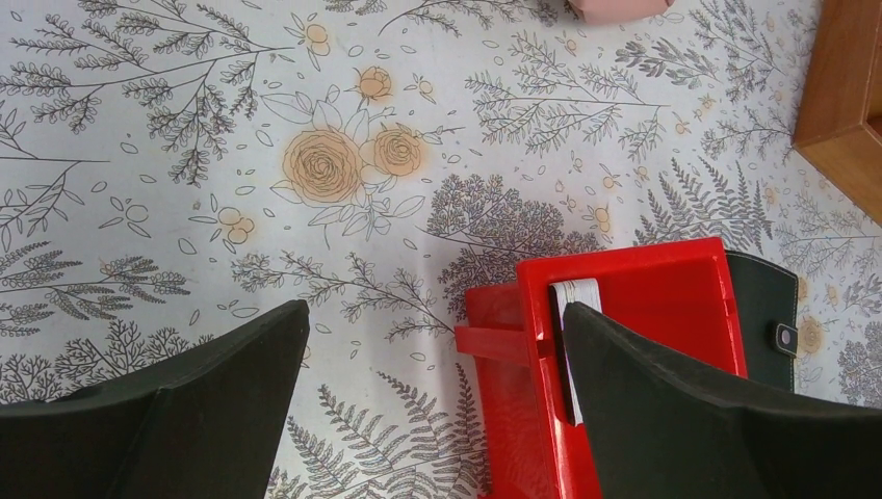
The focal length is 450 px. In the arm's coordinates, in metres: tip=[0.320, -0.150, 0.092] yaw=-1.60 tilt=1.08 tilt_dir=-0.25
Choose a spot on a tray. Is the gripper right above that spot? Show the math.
Tray: pixel (657, 301)
Where the gripper would land: (373, 316)
Error right in the image ~ 0.138 m
Error up in the image ~ 0.008 m
Image right, in the arm's axes = (cos(yaw), sin(yaw)) = (cos(-1.60), sin(-1.60)) = (-0.029, -1.000)
Image up, in the arm's axes = (-sin(yaw), cos(yaw)) = (1.000, -0.029)
Move = error right * image right + error up * image up = 0.138 * (-0.029, -1.000) + 0.008 * (1.000, -0.029) = (0.004, -0.138) m
New position = tip + move = (0.320, -0.150) + (0.004, -0.138) = (0.324, -0.288) m
Distance to move = sqrt(0.004**2 + (-0.138)**2) = 0.138 m
Lined up (within 0.02 m)? 0.138 >= 0.02, so no
